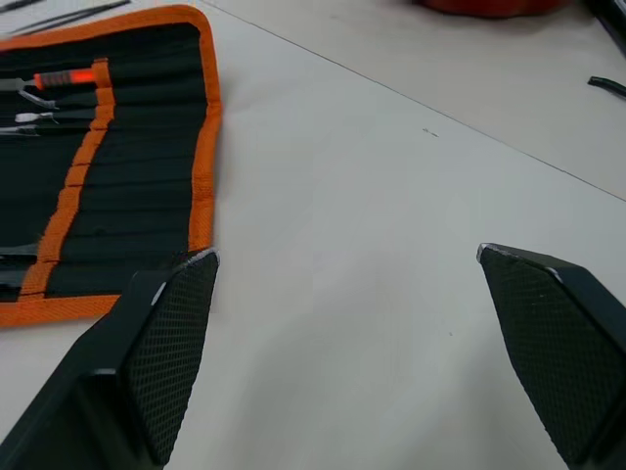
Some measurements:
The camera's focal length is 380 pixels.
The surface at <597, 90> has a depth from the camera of 9.9 inches.
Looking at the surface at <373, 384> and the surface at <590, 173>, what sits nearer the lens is the surface at <373, 384>.
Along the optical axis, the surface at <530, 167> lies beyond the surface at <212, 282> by 4.0 inches.
